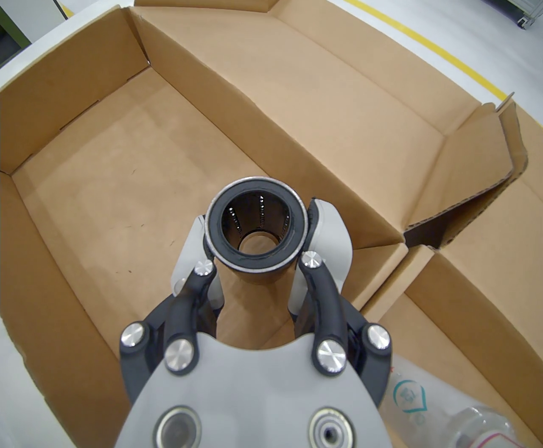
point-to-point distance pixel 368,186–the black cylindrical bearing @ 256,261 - 3.4 inches.
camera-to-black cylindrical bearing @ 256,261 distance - 3.8 inches.
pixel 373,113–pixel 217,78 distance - 5.7 inches.
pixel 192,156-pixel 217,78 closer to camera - Pixel 217,78.
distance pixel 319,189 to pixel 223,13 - 9.7 inches.
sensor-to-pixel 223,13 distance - 8.9 inches.
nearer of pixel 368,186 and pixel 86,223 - Pixel 368,186.
